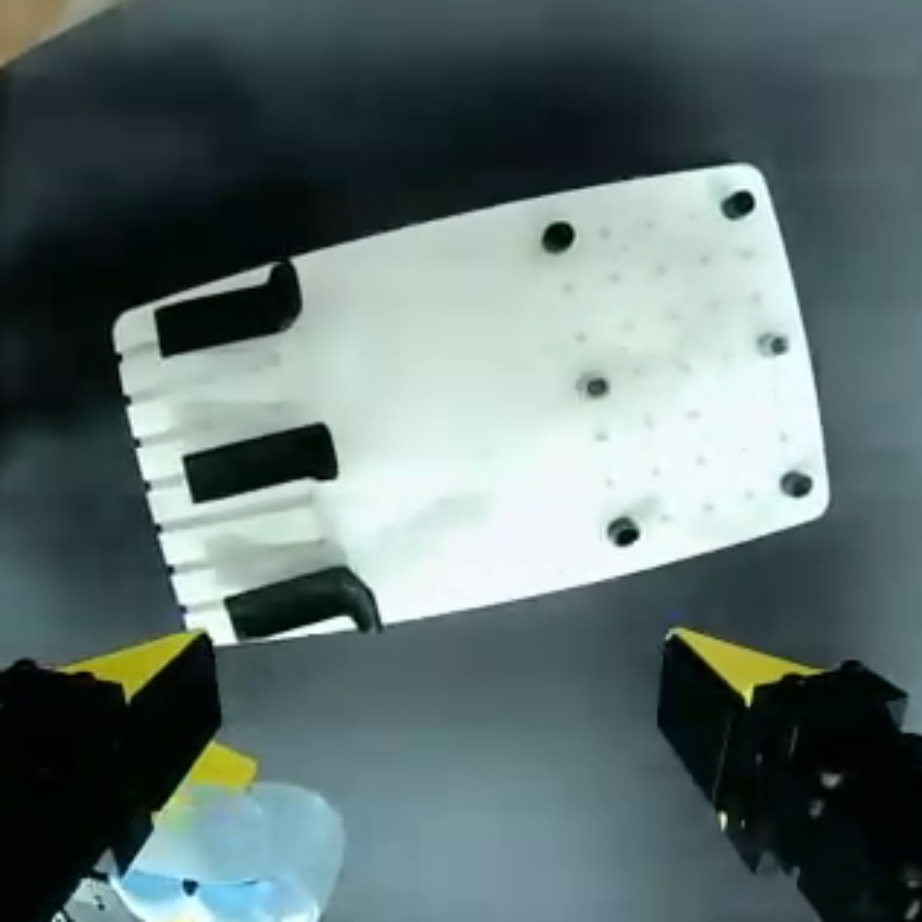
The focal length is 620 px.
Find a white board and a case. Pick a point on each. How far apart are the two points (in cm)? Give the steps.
White board: pixel (522, 391), depth: about 24.2 cm
Case: pixel (237, 862), depth: about 8.4 cm
Gap in the image plane: about 11.1 cm
Depth gap = 24.2 - 8.4 = 15.8 cm
Total distance = sqrt(gap in the image plane^2 + depth gap^2) = sqrt(11.1^2 + 15.8^2) = 19.3 cm
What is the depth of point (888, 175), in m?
0.23
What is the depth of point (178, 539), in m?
0.25
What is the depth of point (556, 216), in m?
0.24
